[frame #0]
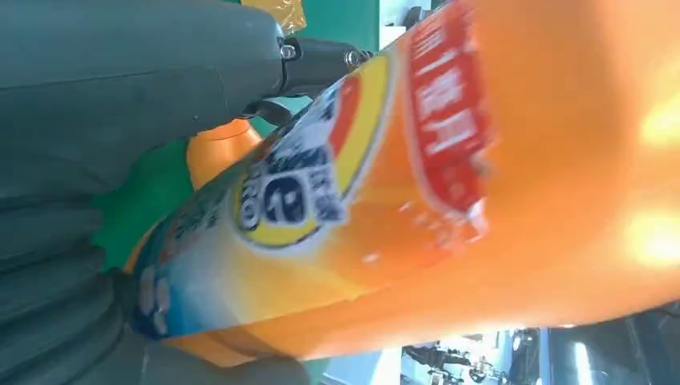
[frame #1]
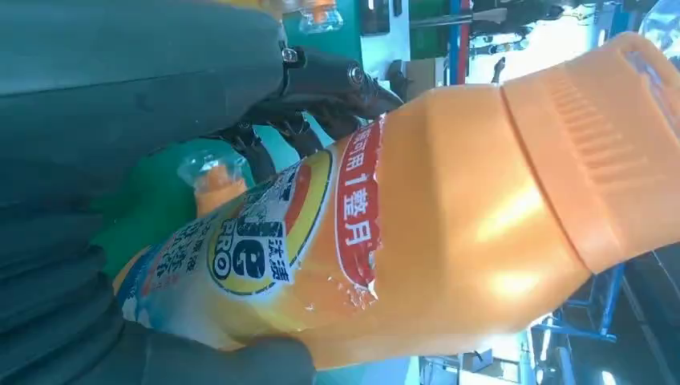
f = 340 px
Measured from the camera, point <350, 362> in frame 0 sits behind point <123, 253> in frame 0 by 1184mm.
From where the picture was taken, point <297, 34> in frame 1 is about 533mm away.
